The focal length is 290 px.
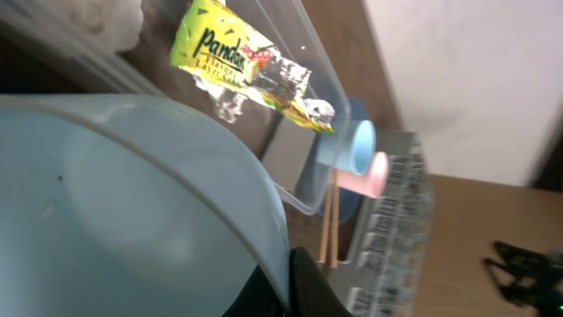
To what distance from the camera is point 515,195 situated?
0.999 m

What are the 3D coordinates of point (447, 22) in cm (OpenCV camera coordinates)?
(31.6, -26.4, 54.7)

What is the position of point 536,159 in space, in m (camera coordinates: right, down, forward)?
(0.752, 0.002, 0.841)

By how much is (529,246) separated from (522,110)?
52.1 centimetres

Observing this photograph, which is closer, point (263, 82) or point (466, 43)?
point (263, 82)

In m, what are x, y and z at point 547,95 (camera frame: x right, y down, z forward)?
(0.581, -0.140, 0.623)

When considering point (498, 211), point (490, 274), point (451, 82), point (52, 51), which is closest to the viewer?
point (52, 51)

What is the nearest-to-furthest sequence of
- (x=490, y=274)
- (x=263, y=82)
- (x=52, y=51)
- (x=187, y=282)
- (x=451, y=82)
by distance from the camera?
(x=187, y=282), (x=52, y=51), (x=263, y=82), (x=490, y=274), (x=451, y=82)

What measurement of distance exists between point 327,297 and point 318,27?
0.432 meters

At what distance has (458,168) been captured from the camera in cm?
105.2

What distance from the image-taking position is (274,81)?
243 mm

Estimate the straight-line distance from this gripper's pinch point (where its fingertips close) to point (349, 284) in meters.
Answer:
0.514

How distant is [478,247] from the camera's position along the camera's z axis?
989mm

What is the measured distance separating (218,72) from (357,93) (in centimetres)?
41.8

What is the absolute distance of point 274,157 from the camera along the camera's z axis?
33.9 cm

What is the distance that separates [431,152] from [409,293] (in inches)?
18.87

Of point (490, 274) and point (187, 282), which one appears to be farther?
point (490, 274)

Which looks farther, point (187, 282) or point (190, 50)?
point (190, 50)

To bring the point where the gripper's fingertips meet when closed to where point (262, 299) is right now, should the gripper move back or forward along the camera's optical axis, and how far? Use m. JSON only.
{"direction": "back", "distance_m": 0.035}

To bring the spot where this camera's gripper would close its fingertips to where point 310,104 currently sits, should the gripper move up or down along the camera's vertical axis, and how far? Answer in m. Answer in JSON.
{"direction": "up", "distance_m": 0.076}

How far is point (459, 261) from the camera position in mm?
998

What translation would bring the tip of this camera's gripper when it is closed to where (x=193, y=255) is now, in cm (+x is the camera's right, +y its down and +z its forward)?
(-4.2, 1.3, 4.2)

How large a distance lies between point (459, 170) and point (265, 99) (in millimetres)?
1066

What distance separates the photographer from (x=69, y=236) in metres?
0.124

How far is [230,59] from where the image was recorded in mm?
219

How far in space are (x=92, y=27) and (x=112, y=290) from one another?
0.560ft

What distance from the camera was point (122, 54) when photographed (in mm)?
211
